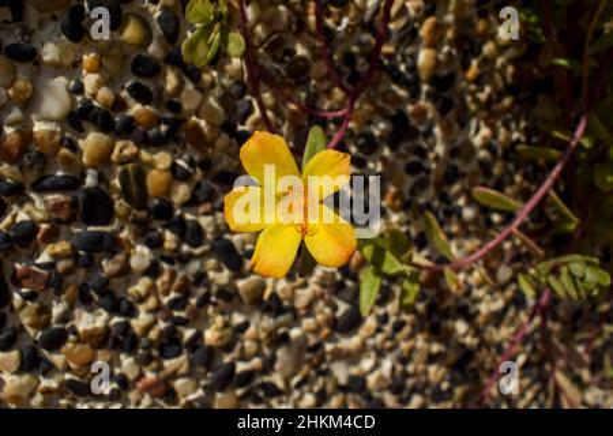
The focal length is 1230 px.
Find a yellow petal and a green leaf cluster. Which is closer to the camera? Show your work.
Yellow petal: pixel (267, 157), depth ≈ 24.8 cm
Green leaf cluster: pixel (567, 278), depth ≈ 30.6 cm
Comparison: 24.8 < 30.6
Closer to the camera: yellow petal
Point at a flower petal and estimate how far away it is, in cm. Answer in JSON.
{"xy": [331, 240], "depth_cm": 24.6}
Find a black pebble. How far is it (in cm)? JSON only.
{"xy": [55, 183], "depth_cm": 27.4}
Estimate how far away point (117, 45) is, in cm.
27.3
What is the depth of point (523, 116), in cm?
32.5
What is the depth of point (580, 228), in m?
0.325
